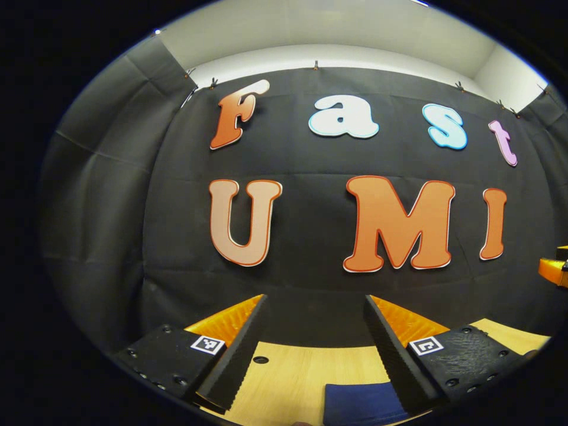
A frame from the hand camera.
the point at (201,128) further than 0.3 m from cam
Yep.
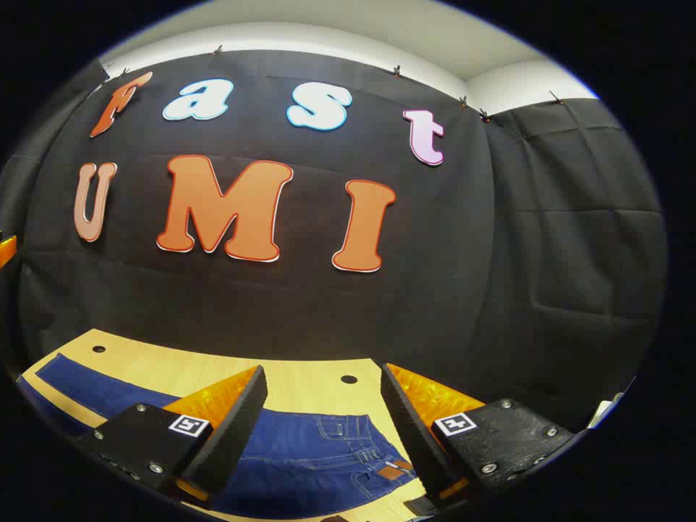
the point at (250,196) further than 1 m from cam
Nope.
